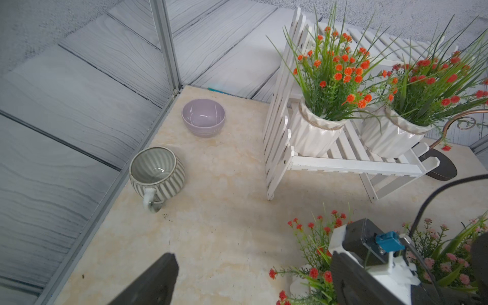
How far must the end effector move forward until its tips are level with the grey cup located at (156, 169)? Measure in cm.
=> 27.5 centimeters
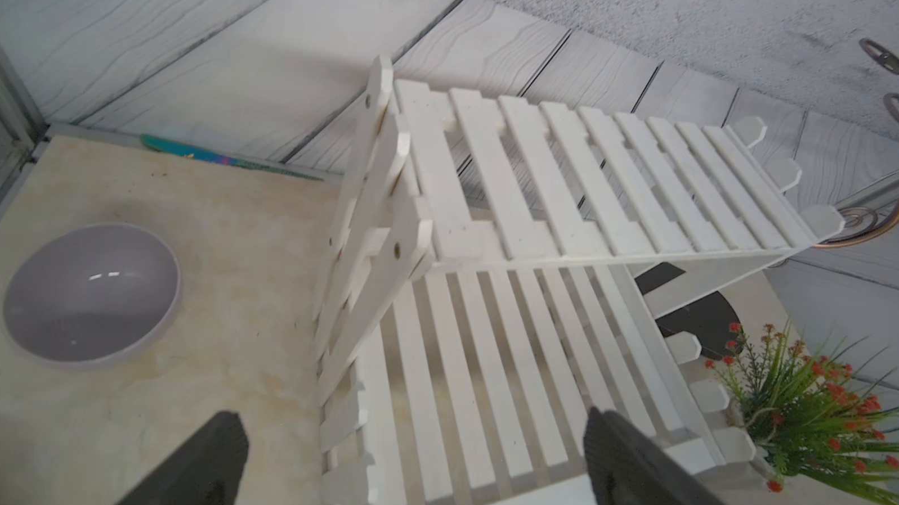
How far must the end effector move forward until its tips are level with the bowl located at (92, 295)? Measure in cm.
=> 20.2 centimeters
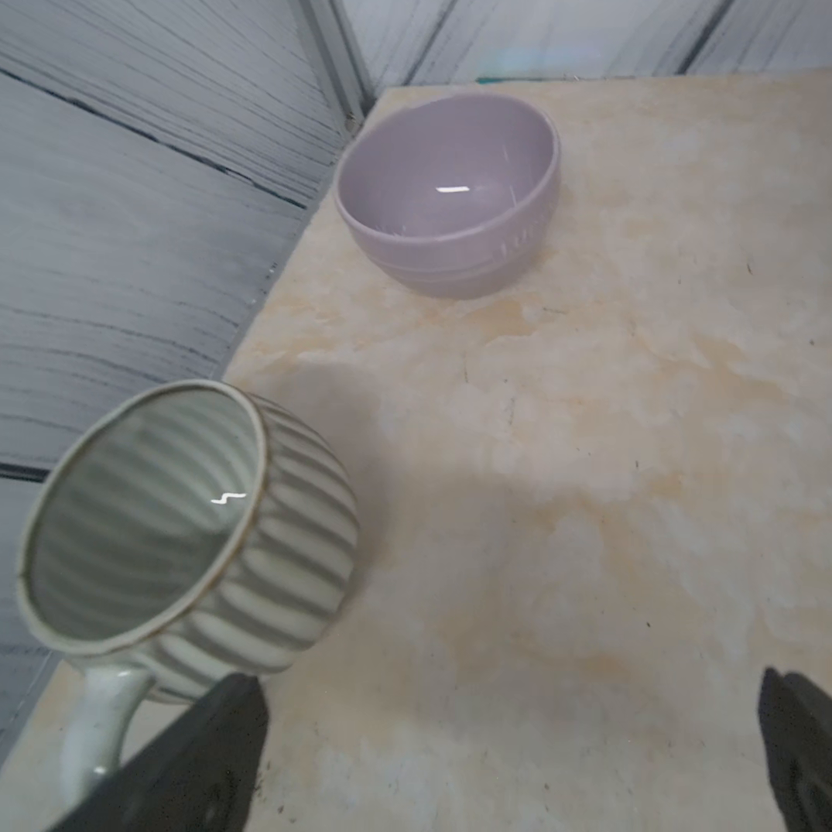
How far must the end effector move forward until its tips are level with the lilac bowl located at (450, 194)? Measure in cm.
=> 26.6 centimeters
